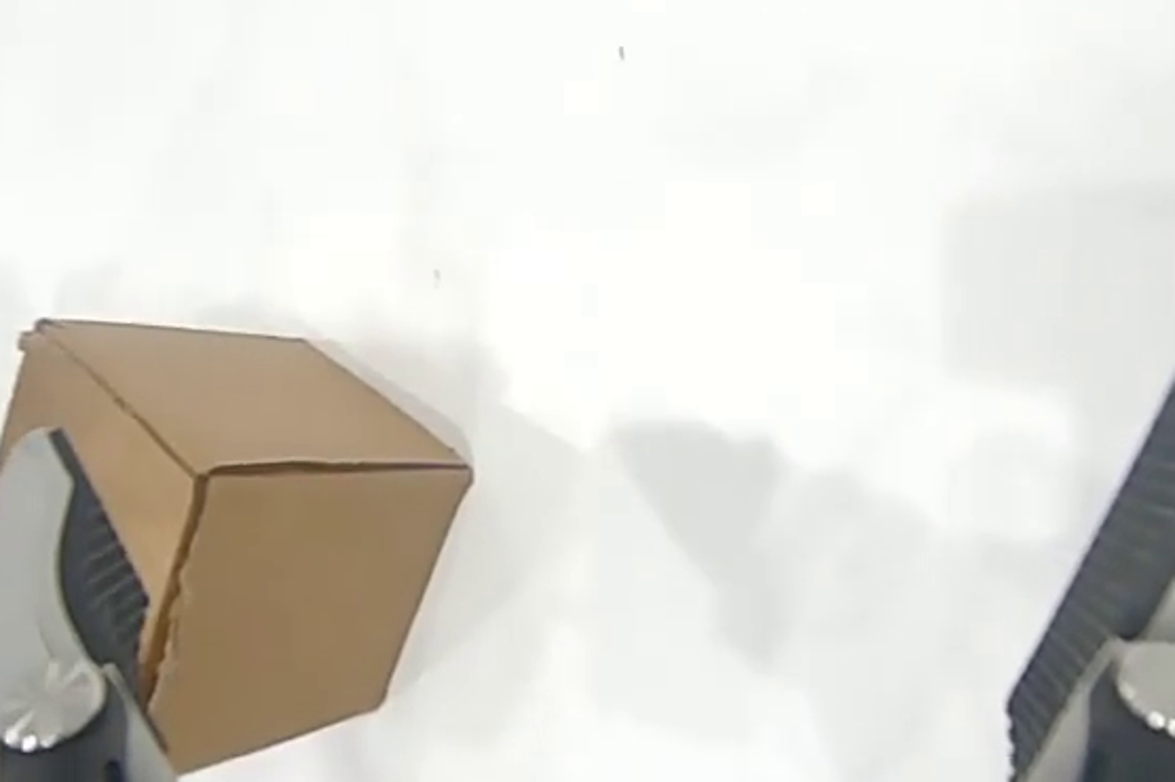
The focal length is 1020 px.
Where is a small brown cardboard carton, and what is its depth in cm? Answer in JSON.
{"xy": [282, 508], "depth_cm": 21.9}
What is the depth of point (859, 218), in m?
0.21
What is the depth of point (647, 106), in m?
0.24
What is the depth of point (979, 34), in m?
0.20
